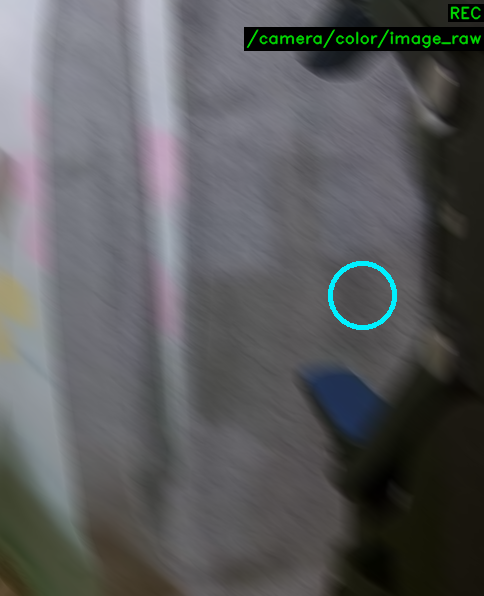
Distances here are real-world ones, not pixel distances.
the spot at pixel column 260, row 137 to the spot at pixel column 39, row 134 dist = 28 cm.
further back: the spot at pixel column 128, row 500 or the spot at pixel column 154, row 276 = The spot at pixel column 128, row 500.
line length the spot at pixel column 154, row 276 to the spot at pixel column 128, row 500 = 25 cm.
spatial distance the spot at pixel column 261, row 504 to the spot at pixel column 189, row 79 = 30 cm.
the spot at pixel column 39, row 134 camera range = 42 cm.
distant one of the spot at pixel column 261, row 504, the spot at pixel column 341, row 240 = The spot at pixel column 261, row 504.
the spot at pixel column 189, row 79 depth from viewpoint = 28 cm.
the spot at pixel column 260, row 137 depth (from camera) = 26 cm.
